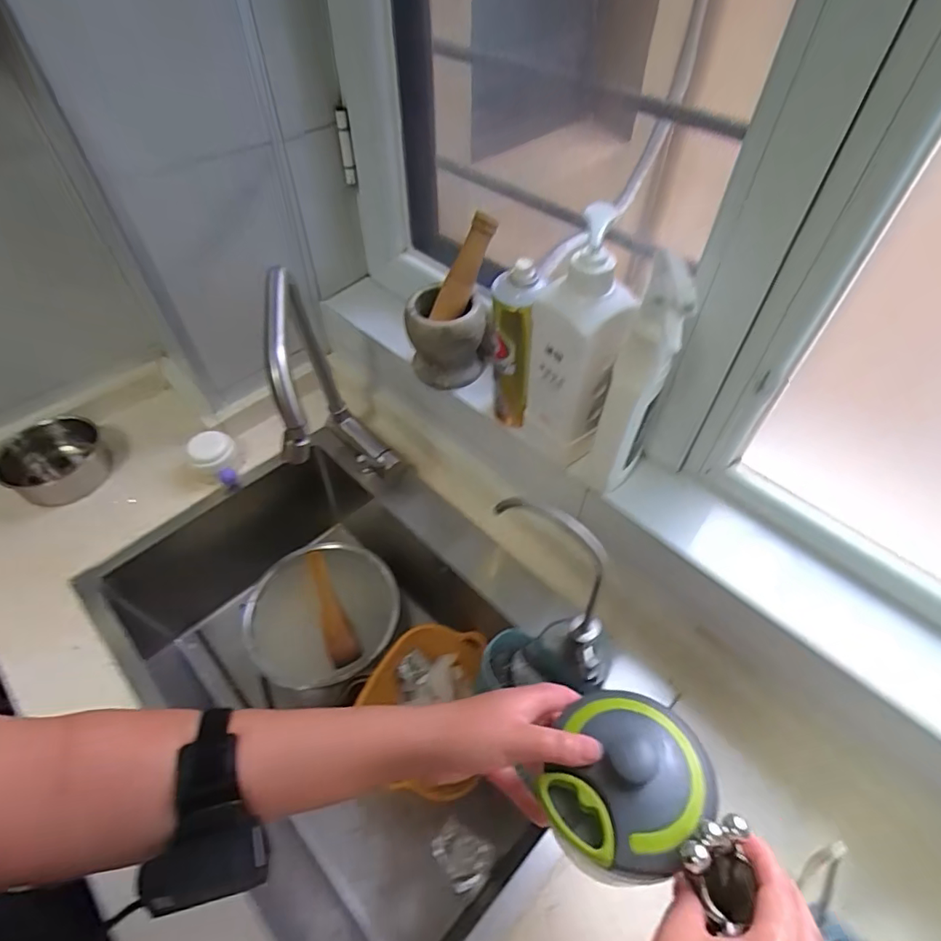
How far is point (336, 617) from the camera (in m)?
0.811
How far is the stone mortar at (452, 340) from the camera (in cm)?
70.6
